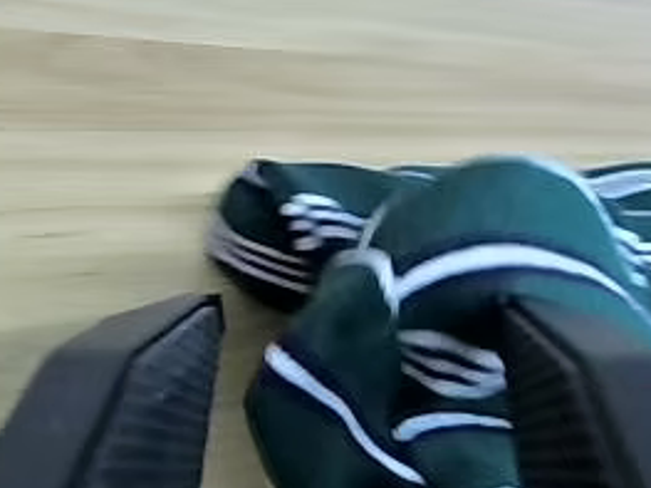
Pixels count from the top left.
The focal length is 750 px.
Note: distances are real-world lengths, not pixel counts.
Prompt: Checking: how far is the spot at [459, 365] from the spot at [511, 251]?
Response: roughly 19 mm

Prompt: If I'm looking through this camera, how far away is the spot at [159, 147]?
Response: 184 mm.

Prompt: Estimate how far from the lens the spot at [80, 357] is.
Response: 77 mm, roughly.

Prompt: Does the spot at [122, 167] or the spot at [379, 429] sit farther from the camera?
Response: I think the spot at [122, 167].

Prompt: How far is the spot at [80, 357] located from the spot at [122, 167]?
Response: The distance is about 106 mm.

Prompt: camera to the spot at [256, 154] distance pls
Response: Approximately 195 mm.

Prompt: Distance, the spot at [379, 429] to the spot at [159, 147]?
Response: 100 mm

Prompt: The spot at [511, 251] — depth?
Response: I'd say 105 mm.

